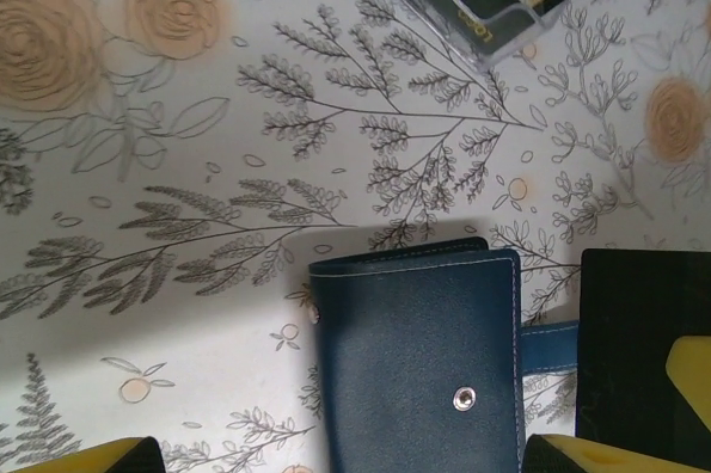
1. left or right: which way does the card holder at x=418, y=329 go to reach the dark card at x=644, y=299?
Right
2. Does a 6 centimetres forward stroke of the gripper leave the fingertips short of the dark card? True or false?
True
3. Picture the gripper moving 10 centimetres forward the way it points: would its fingertips end up past the card holder at x=418, y=329? True or false?
True
